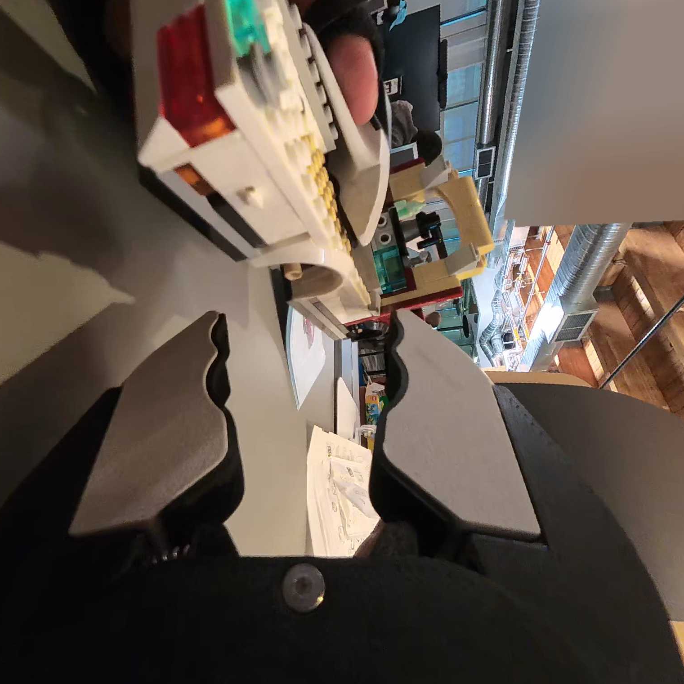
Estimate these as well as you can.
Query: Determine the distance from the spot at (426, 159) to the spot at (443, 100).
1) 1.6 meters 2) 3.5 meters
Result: 2) 3.5 meters
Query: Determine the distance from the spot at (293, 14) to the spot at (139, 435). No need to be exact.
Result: 0.1 meters
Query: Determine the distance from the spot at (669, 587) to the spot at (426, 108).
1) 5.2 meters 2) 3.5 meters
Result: 1) 5.2 meters
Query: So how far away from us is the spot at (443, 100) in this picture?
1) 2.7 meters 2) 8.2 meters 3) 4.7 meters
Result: 3) 4.7 meters
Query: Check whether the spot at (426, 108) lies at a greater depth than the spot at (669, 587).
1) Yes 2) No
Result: 1) Yes
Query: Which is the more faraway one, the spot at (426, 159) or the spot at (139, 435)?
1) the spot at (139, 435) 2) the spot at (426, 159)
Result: 2) the spot at (426, 159)
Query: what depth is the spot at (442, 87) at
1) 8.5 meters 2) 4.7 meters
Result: 2) 4.7 meters
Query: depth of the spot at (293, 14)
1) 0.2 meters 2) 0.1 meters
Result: 2) 0.1 meters
